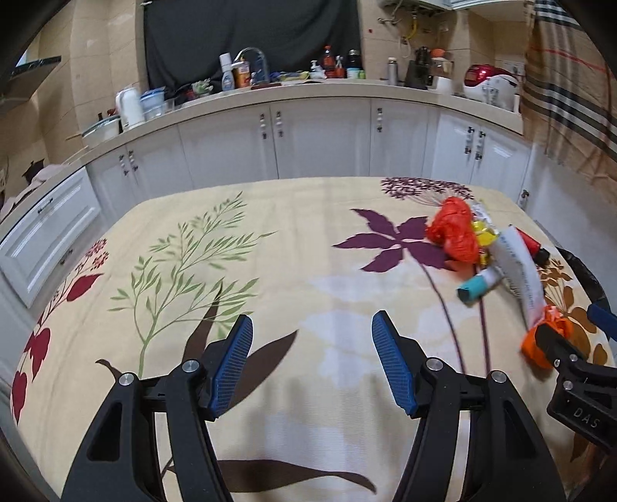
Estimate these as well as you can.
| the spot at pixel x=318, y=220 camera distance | 278 mm |
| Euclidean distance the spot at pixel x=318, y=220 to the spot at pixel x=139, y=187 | 1201 mm |
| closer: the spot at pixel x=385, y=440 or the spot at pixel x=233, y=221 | the spot at pixel x=385, y=440 |
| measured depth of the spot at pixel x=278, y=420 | 118 mm |
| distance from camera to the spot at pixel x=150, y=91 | 922 mm |
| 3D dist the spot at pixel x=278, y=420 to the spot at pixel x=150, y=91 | 1701 mm |
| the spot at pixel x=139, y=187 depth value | 968 mm |
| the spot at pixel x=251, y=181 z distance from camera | 1045 mm |
